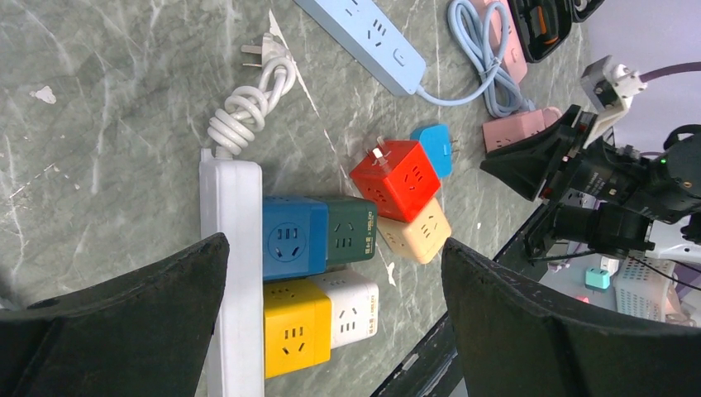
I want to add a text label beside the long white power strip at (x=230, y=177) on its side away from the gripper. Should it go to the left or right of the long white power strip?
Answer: left
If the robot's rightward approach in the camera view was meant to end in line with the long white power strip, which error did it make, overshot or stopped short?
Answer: overshot
